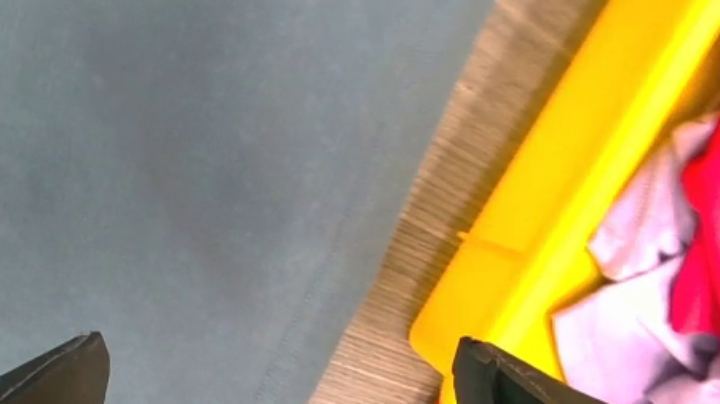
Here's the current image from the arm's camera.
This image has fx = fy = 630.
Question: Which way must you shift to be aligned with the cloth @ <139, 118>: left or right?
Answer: left

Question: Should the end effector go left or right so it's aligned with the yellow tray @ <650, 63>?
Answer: right

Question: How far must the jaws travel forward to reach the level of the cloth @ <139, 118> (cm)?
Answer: 8.9

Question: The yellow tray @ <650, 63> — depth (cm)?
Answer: 20.1

